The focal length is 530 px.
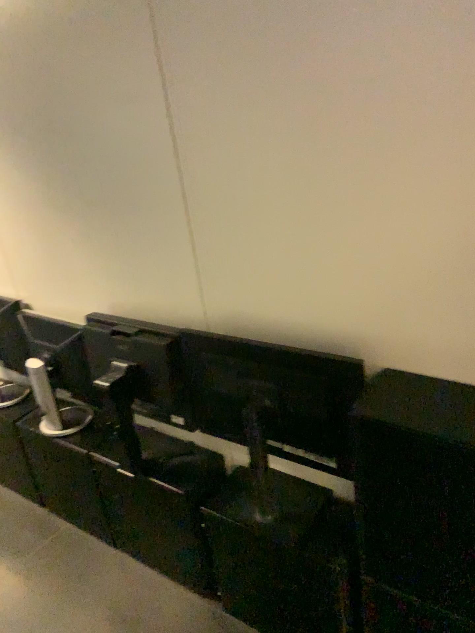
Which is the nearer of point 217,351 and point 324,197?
point 324,197

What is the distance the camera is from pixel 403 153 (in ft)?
3.43

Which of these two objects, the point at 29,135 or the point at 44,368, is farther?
the point at 44,368

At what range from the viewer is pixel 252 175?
1.28 metres

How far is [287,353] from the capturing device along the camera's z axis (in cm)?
139

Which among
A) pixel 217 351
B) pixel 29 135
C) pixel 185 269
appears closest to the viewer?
pixel 217 351

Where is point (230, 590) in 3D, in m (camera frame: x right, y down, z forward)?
(-0.02, 0.93, 1.73)

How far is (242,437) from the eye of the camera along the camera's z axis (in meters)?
1.50

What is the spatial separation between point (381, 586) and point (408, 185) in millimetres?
949

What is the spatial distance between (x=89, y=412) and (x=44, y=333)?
0.38 meters

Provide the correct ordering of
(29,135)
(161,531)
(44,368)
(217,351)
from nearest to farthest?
(217,351)
(29,135)
(161,531)
(44,368)

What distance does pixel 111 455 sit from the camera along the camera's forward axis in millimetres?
1823

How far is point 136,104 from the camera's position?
4.61ft

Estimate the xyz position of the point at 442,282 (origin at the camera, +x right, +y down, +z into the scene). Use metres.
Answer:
(0.43, -0.06, 1.10)

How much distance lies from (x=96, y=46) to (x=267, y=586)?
5.20ft

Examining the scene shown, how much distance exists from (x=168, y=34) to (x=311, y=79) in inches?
16.0

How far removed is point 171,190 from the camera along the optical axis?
57.2 inches

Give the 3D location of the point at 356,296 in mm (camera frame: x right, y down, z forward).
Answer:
(282, -30, 1238)

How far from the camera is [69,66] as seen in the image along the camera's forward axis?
150 cm

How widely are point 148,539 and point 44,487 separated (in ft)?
2.20

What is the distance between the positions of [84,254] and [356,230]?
3.34ft

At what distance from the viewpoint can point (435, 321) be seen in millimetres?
1145

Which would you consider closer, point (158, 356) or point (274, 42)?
point (274, 42)
